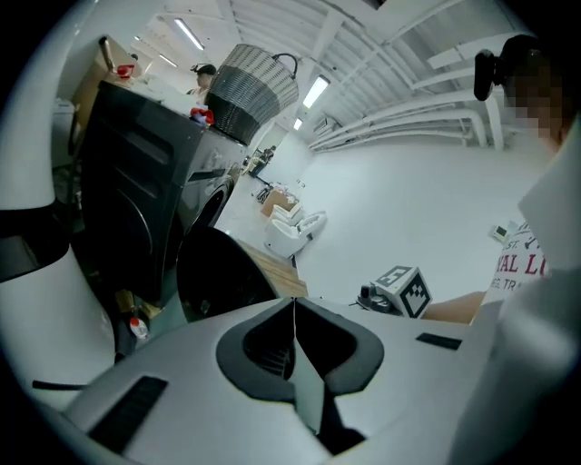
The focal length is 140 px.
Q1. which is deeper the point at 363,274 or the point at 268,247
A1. The point at 268,247.

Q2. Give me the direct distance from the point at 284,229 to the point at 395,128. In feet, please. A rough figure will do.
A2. 7 ft.

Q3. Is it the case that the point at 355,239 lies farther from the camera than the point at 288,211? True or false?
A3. False.

